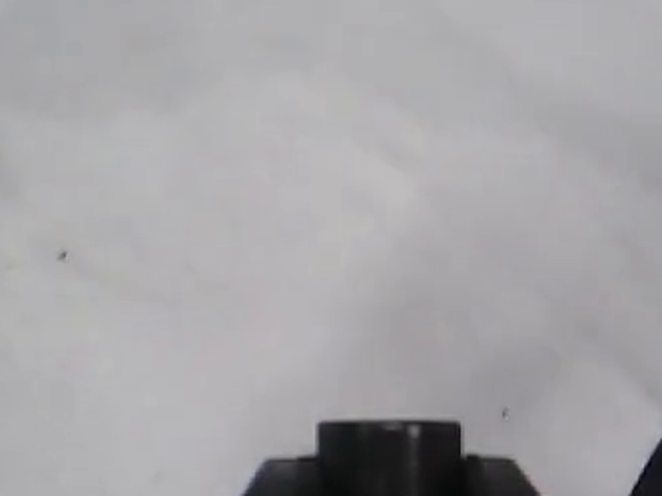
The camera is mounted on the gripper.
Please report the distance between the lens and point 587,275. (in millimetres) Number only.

522

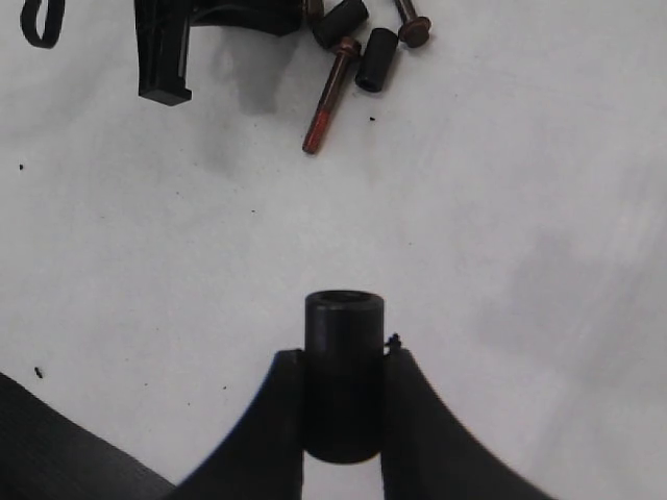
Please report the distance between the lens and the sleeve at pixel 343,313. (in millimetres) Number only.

103

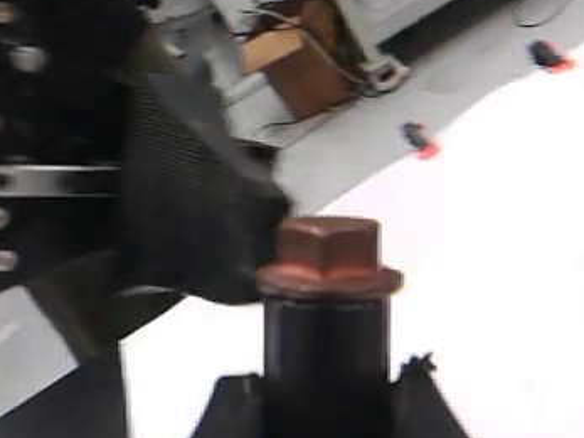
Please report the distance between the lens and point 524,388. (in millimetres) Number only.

460

